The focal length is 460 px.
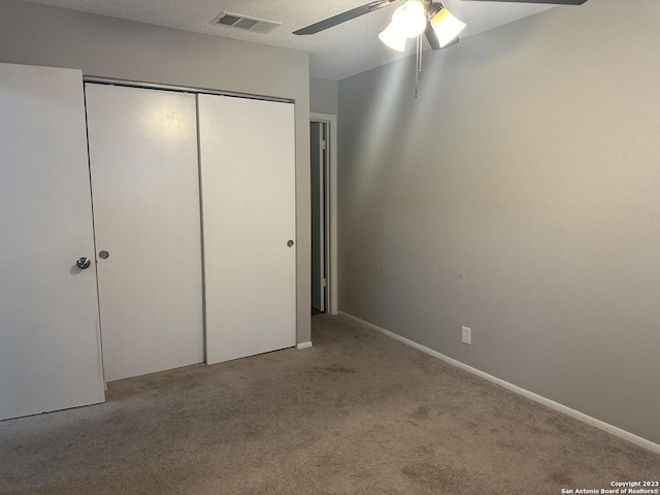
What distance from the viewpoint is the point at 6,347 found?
259cm

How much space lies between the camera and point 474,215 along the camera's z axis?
3170 mm

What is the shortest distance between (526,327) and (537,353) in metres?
0.17

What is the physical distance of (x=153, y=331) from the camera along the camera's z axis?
127 inches

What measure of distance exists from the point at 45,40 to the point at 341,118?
2502 millimetres

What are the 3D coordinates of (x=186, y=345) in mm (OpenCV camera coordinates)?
(-1060, 725, 3379)

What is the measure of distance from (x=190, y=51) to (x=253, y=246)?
142 centimetres

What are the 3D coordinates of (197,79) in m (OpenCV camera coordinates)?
(-0.90, -1.14, 3.12)

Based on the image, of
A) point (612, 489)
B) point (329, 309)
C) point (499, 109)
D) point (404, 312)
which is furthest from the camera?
point (329, 309)

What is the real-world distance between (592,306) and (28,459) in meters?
3.05

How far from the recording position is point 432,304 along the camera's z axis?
3.58m

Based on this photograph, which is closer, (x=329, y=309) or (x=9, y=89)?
(x=9, y=89)

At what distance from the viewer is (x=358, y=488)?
204 cm

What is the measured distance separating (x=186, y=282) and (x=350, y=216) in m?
1.76

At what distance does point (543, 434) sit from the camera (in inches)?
97.5

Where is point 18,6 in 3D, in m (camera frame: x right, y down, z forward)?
(-1.74, -1.34, 2.56)

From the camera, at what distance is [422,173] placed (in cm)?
356

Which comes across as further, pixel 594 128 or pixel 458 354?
pixel 458 354

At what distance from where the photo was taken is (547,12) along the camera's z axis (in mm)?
2627

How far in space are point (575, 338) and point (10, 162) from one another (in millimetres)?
3306

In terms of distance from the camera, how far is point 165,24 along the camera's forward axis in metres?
2.92

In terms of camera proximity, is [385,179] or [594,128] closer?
[594,128]

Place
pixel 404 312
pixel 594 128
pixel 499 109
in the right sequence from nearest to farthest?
pixel 594 128, pixel 499 109, pixel 404 312
